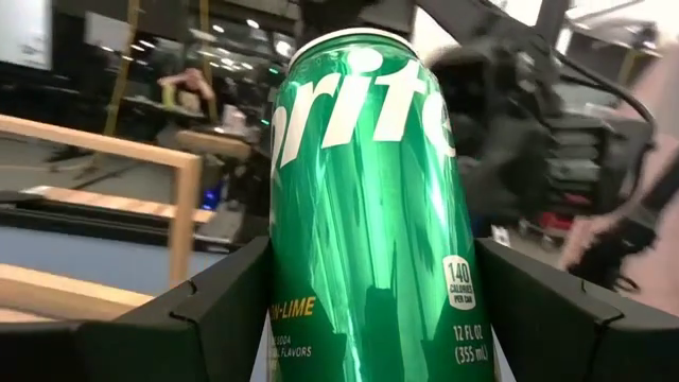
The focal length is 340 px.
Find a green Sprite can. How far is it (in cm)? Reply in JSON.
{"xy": [378, 311], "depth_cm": 8.1}
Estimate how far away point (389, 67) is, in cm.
10.6
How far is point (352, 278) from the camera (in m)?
0.084
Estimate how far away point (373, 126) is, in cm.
9.7
